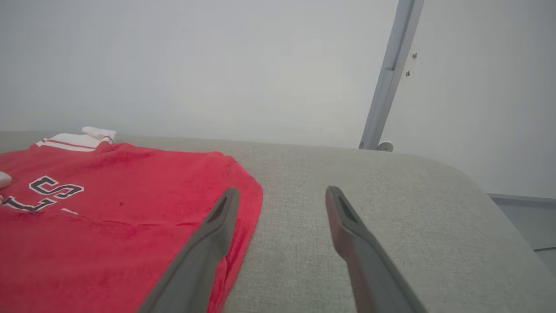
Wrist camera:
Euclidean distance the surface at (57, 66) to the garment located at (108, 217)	20.7 inches
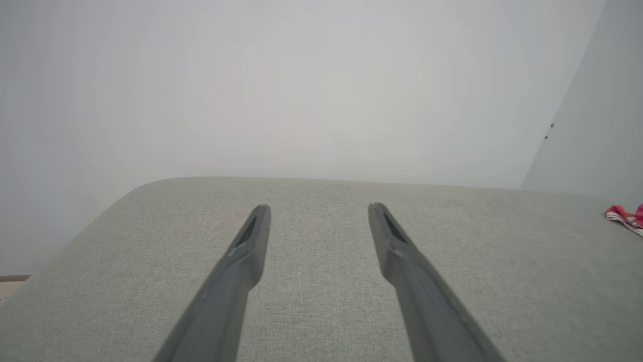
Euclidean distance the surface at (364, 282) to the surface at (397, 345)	2.7 inches
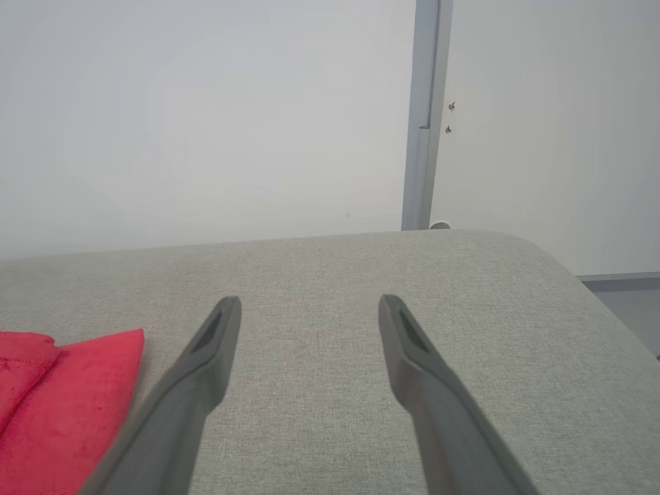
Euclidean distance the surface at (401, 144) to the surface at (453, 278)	13.2 inches
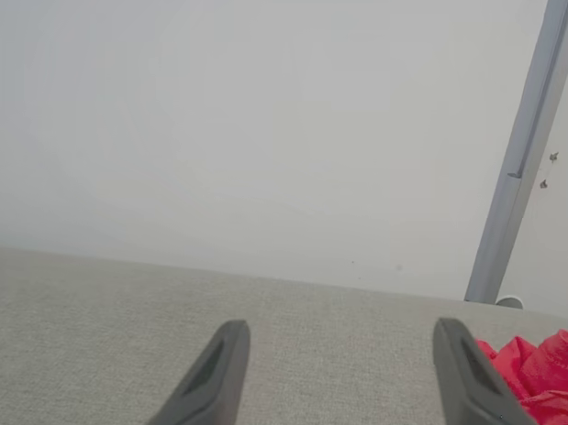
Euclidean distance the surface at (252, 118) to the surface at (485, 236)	14.6 inches
